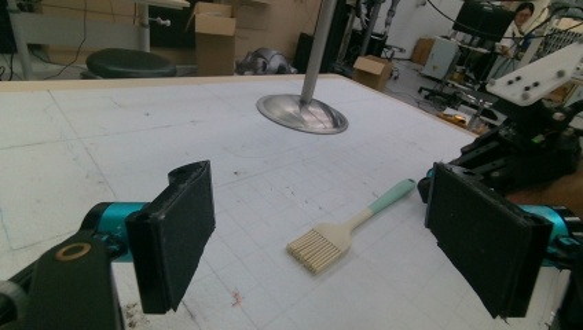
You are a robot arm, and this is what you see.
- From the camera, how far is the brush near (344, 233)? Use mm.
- Measured from the camera, the brush near (344, 233) is 252 millimeters away.
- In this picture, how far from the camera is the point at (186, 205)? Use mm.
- Judging by eye, the point at (186, 205) is 76 millimeters from the camera.
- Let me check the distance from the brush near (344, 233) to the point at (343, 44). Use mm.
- In the real scene, the brush near (344, 233) and the point at (343, 44) are separated by 3770 millimeters, point to point.
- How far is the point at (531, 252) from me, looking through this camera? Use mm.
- Seen from the camera, the point at (531, 252) lies at a depth of 62 millimeters.
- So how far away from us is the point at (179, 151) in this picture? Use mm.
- The point at (179, 151) sits 308 millimeters from the camera.
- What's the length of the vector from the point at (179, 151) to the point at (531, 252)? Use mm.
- The real-world distance between the point at (179, 151) and the point at (531, 252) is approximately 298 millimeters.
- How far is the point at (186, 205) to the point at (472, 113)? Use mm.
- Going straight from the point at (186, 205) to the point at (472, 113) covers 3005 millimeters.
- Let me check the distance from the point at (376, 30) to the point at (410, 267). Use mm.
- The point at (410, 267) lies at a distance from the point at (376, 30) of about 3953 millimeters.
